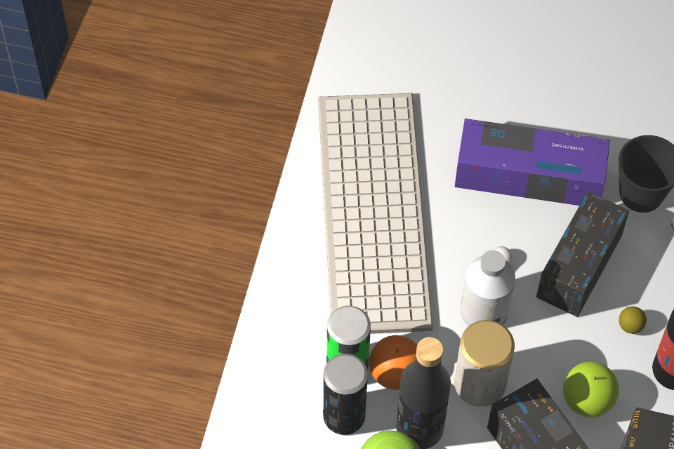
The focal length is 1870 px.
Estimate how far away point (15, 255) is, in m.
3.201
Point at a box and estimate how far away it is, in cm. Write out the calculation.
Location: (531, 162)
Edges: (459, 152), (605, 174)
Size in pixels = sqrt((605 - 459)^2 + (174 - 152)^2) = 148 px
True size: about 19.4 cm
Depth = focal length * true size / size in pixels = 1870 * 19.4 / 148 = 245.1 cm
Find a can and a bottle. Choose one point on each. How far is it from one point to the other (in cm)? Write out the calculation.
Can: pixel (349, 333), depth: about 225.8 cm
Bottle: pixel (487, 289), depth: about 231.8 cm
Difference across the image: about 17.9 cm
Depth difference = 231.8 - 225.8 = 6.0 cm
Distance = sqrt(difference across the image^2 + depth difference^2) = sqrt(17.9^2 + 6.0^2) = 18.9 cm
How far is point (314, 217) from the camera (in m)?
2.488
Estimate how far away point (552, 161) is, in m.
2.457
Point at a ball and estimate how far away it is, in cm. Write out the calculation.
Location: (632, 320)
Edges: (618, 320), (646, 320)
Size in pixels = 646 - 618 = 28 px
True size: about 3.5 cm
Depth = focal length * true size / size in pixels = 1870 * 3.5 / 28 = 233.8 cm
